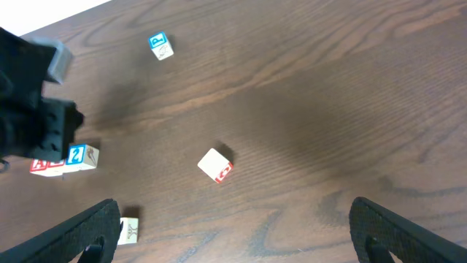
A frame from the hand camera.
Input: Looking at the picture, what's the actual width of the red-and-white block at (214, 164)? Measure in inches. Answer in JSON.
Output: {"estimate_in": 1.5}
